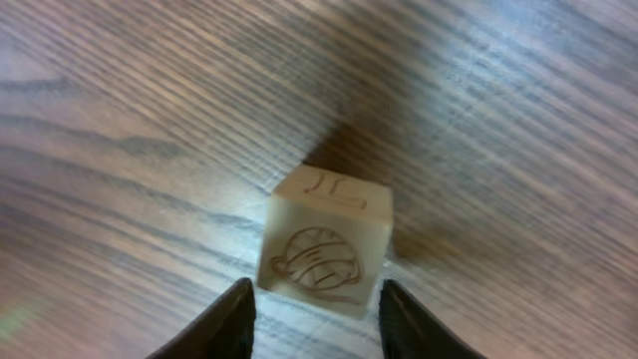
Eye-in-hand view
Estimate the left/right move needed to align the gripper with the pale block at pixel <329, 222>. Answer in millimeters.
right 4

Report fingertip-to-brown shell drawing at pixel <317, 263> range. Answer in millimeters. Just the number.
17

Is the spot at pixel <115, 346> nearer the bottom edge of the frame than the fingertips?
yes

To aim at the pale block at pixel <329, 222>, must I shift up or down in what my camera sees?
up

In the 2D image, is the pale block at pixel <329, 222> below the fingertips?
no

